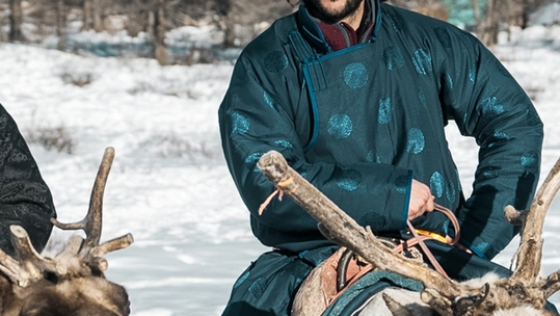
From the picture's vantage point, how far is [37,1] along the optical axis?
49.5 m

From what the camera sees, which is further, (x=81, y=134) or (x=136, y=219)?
(x=81, y=134)

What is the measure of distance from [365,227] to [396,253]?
197 mm

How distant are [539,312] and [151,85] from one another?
85.2ft

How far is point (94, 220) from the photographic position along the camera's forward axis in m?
3.58

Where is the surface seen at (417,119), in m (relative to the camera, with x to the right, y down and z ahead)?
(0.50, -0.14, 4.35)

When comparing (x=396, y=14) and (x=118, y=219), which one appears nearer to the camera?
(x=396, y=14)

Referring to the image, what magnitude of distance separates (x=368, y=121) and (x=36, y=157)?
15.2m

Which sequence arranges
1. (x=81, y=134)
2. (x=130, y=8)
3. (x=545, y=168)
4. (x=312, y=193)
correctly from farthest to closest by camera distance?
(x=130, y=8) > (x=81, y=134) > (x=545, y=168) > (x=312, y=193)

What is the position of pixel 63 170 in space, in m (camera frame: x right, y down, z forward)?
(-3.18, 0.20, 17.94)

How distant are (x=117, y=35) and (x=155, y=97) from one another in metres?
21.9

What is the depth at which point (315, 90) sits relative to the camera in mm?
4293

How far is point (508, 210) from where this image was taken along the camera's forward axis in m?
3.95

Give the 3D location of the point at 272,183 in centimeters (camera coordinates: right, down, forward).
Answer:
(-2, 9, 407)

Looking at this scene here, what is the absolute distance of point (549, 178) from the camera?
393cm

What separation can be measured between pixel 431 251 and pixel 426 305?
710 millimetres

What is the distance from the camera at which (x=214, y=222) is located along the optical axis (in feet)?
50.9

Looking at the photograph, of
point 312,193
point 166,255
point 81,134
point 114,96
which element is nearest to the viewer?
point 312,193

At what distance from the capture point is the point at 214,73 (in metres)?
33.0

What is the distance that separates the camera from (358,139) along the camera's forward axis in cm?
430

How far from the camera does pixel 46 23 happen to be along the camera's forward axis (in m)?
49.9

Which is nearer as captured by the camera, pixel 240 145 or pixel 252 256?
pixel 240 145

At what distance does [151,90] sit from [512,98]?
24207 mm
